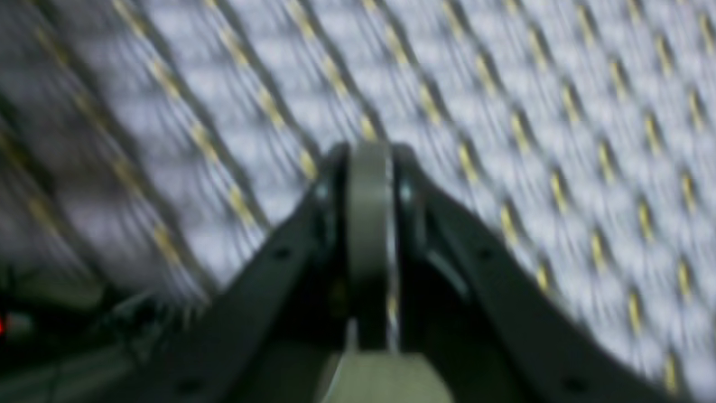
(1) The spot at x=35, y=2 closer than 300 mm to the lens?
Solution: yes
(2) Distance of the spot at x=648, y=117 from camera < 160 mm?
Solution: no
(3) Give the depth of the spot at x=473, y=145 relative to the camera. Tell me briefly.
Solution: Looks like 194 mm.
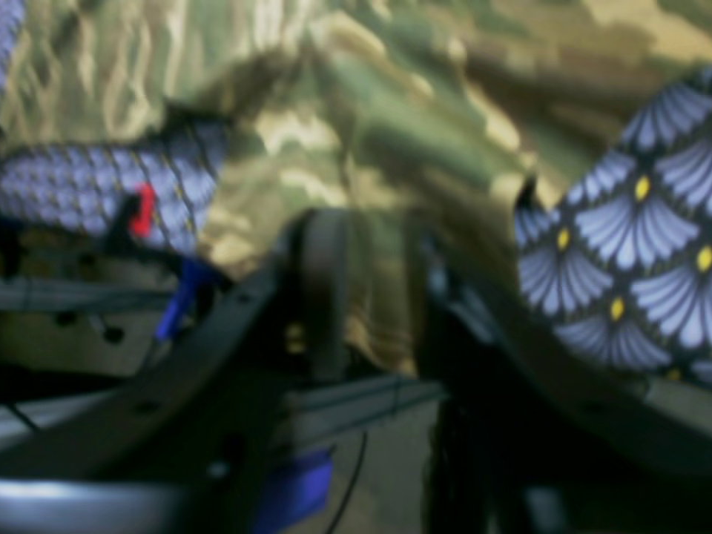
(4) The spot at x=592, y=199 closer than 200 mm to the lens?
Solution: yes
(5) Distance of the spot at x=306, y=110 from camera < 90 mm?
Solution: no
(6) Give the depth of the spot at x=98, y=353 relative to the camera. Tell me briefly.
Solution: Looks like 1745 mm.
